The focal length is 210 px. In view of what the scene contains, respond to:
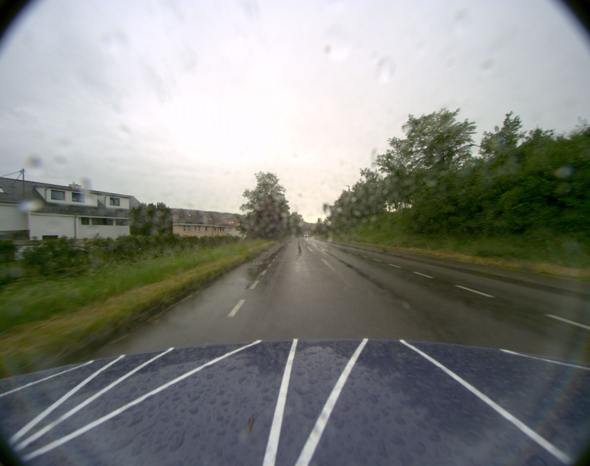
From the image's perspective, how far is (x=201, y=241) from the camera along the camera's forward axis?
18.1 meters

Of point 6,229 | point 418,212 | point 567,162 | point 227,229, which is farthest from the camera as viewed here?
point 227,229

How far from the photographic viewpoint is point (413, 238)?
1633 centimetres

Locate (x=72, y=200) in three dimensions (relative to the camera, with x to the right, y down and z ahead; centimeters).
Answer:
(-2707, -422, 2507)

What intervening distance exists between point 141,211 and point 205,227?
1095 inches

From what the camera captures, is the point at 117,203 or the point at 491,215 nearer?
the point at 491,215

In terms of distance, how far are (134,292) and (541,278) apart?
36.7 ft

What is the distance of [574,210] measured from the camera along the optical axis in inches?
298

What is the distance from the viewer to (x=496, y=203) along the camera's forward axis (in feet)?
33.1

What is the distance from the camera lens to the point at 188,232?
4797 centimetres

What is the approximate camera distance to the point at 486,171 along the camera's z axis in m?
11.3

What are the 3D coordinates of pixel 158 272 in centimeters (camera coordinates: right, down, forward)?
(-401, 109, 604)

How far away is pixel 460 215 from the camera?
1162 centimetres

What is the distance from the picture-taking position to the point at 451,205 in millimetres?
11914

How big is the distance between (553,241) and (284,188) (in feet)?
133

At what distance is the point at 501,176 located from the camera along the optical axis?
1011 cm

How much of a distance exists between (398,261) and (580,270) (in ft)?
19.2

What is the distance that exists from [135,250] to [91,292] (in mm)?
7196

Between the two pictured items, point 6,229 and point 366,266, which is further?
point 6,229

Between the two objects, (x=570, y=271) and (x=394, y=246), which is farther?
(x=394, y=246)

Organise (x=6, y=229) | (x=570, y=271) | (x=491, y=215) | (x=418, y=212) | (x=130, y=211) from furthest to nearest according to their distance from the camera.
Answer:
(x=130, y=211) > (x=6, y=229) > (x=418, y=212) > (x=491, y=215) > (x=570, y=271)

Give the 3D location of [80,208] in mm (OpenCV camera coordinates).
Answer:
(-26435, -3331, 25440)

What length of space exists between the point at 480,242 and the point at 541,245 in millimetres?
2657
